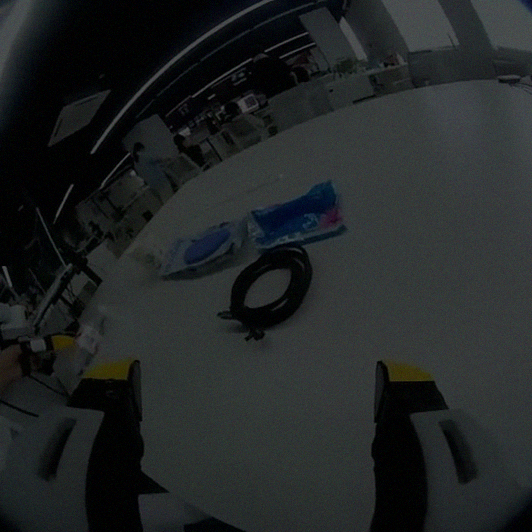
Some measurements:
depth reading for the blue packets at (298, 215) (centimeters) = 31
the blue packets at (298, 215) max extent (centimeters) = 13
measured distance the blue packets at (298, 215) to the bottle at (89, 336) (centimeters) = 47
